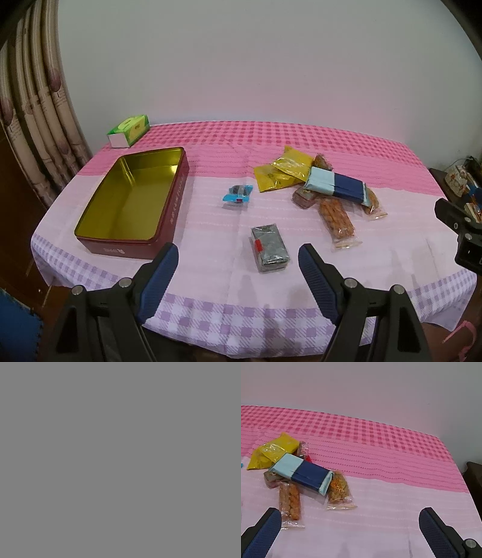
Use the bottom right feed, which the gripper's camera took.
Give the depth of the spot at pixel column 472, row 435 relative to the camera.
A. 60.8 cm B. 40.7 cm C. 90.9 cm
A
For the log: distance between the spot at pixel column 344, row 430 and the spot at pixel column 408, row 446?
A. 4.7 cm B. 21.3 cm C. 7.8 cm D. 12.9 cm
B
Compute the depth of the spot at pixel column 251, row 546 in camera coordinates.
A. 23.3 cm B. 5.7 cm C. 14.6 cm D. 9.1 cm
B
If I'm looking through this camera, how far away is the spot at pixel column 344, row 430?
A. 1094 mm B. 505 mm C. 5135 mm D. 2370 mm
B
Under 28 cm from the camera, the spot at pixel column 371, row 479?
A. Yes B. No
B
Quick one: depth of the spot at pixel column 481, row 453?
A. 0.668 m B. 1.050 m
A
